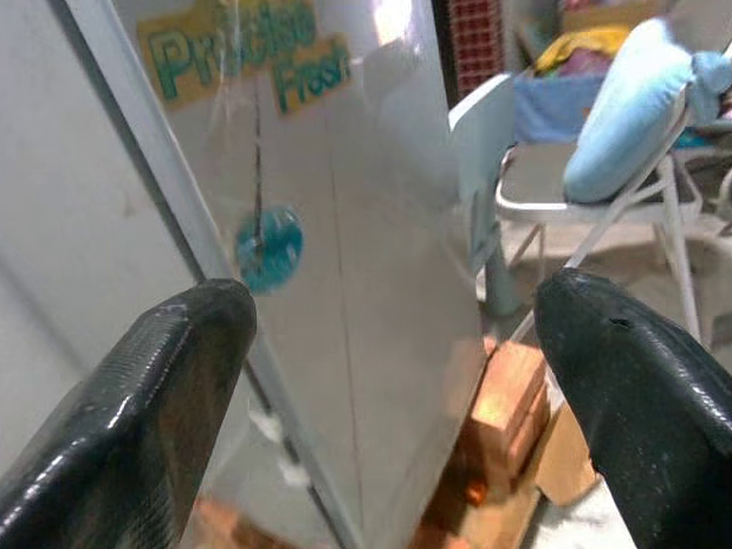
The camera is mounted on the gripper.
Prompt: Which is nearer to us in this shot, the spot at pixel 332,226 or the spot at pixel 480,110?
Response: spot at pixel 332,226

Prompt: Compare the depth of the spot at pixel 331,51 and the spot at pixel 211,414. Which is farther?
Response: spot at pixel 331,51

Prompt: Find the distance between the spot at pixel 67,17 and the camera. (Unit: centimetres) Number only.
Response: 28.7

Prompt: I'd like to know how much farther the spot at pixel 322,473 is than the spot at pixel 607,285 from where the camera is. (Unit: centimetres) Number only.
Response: 41.8

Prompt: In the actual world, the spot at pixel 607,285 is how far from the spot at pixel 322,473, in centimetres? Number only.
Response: 47.5

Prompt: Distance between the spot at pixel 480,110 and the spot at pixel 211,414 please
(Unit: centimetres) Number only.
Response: 95.5

